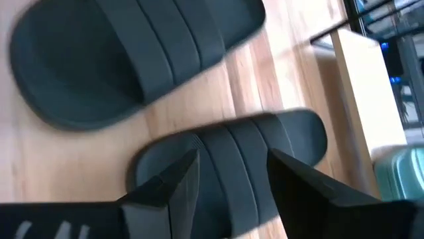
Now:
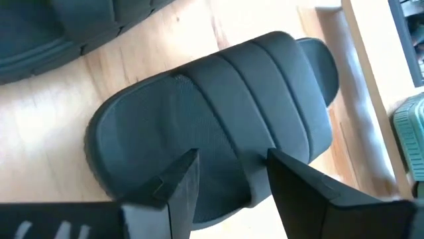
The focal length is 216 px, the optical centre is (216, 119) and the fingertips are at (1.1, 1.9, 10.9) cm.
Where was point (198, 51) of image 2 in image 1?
[218, 108]
